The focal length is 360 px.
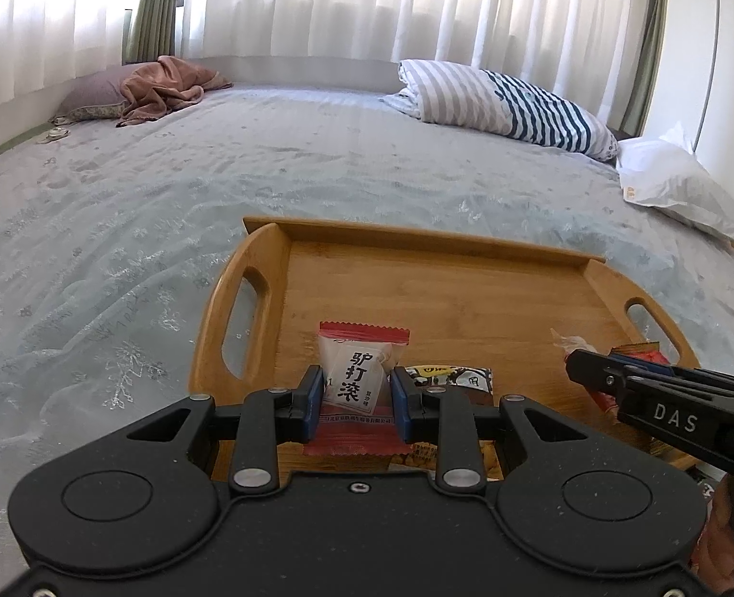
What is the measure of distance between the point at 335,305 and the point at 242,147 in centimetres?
41.9

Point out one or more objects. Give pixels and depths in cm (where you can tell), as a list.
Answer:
- dark patterned packet (457, 379)
- wooden tray (457, 292): 27.3 cm
- pale blue bedspread (122, 216): 29.8 cm

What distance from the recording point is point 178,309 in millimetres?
206

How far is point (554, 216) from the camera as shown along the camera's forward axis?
420mm

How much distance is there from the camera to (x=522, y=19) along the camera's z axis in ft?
3.658

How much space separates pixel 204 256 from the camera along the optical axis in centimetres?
24.8

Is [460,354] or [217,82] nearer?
[460,354]

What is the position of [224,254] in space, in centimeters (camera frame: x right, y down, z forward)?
(-10.8, -3.3, 25.6)

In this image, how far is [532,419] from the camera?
8.7 centimetres

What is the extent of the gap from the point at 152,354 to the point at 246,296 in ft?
0.237

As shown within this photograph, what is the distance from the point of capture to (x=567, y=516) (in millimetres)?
45

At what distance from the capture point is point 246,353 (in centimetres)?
18.7

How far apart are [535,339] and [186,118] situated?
2.708 ft

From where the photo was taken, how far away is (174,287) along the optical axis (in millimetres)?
217

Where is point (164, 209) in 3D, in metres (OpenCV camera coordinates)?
(-0.204, -0.089, 0.313)

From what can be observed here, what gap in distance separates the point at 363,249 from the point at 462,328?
4.34 inches

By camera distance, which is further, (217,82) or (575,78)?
(575,78)

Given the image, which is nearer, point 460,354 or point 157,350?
point 157,350
